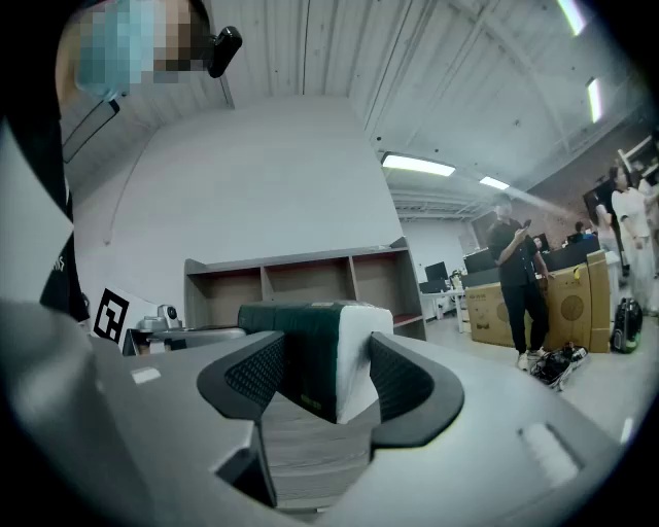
What depth would a depth sensor at the camera report for the pack at pixel (x=315, y=354)? Roughly is fine. Spell it out. -> Eight centimetres
Any idea how far the surface at (x=387, y=305) is from the surface at (x=237, y=296)? Roughly is fine. Spell it out. -> Sixty-four centimetres
Please report the distance between the lens and the surface at (x=387, y=305). Roughly is fine. Spell it out. -> Sixty-five centimetres
What's the length of the vector from the pack at pixel (x=315, y=354) to the surface at (x=386, y=215)? Roughly is fine. Spell it out. -> Eighty-one centimetres
What's the camera depth reading for the surface at (x=300, y=166)? Roughly is fine. Spell it out. -> Seventy-nine centimetres
Need the farther of the surface at (x=237, y=296) and the surface at (x=386, y=215) from the camera. -> The surface at (x=386, y=215)
need distance the surface at (x=338, y=398) to the surface at (x=277, y=351)
Roughly is fine. Spell it out. -> Five centimetres
Distance of the surface at (x=337, y=381) relative to the surface at (x=300, y=166)? Roughly is fine. Spell it out. -> Ninety-four centimetres
